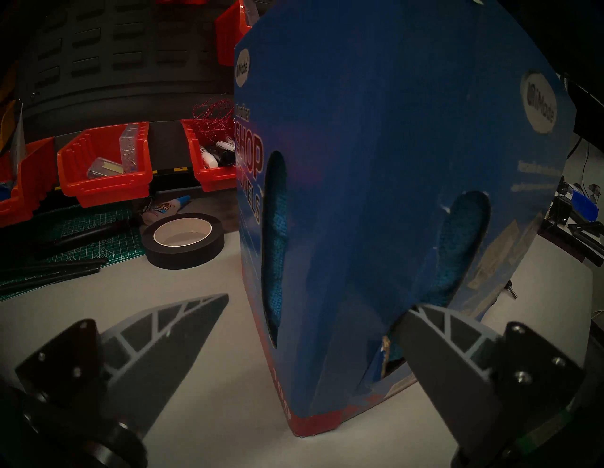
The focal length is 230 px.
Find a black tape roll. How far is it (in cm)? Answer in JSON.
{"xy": [170, 246], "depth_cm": 28.1}
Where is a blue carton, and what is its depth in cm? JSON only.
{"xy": [403, 132], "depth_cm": 4.5}
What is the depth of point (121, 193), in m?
0.244
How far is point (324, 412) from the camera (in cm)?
11.8
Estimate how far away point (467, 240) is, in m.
0.075
